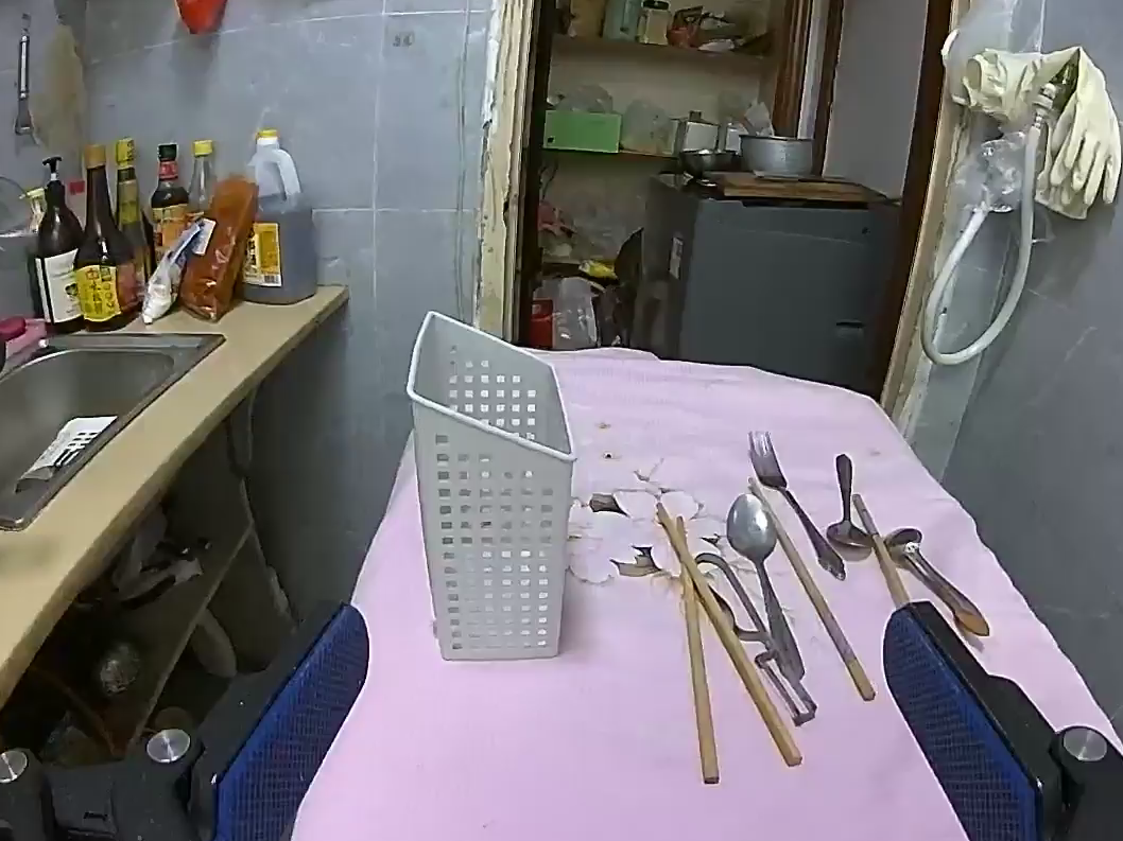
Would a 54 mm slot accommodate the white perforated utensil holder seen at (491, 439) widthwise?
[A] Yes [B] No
[B]
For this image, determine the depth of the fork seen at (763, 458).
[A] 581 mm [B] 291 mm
[A]
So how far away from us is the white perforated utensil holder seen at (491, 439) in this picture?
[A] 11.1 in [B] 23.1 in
[A]
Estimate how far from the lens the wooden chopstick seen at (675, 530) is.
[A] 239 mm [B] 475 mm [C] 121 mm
[B]
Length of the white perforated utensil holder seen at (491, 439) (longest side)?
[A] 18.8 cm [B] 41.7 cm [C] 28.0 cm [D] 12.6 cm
[A]
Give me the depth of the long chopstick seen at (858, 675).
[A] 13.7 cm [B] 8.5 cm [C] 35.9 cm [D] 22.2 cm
[C]
